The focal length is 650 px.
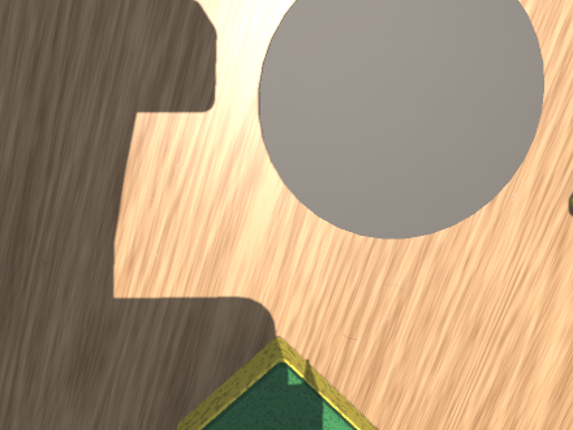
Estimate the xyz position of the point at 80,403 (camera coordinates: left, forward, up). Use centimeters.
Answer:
(8.4, 26.3, -7.7)

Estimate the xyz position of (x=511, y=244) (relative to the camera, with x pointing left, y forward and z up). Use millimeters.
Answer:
(-88, 259, -12)

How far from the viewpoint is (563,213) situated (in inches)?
10.15

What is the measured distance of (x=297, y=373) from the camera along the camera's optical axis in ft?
0.802

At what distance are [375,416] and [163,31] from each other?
0.175 metres

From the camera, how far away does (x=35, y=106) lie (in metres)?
0.232

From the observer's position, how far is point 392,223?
24.9 centimetres

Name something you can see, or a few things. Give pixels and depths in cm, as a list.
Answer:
- coaster (401, 91): 23.7 cm

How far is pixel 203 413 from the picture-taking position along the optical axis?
0.835 ft

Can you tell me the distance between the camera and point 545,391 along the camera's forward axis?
278 millimetres

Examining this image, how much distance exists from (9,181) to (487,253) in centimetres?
18.4

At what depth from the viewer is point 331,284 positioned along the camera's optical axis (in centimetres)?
25.8

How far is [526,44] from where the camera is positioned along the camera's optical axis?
9.29 inches
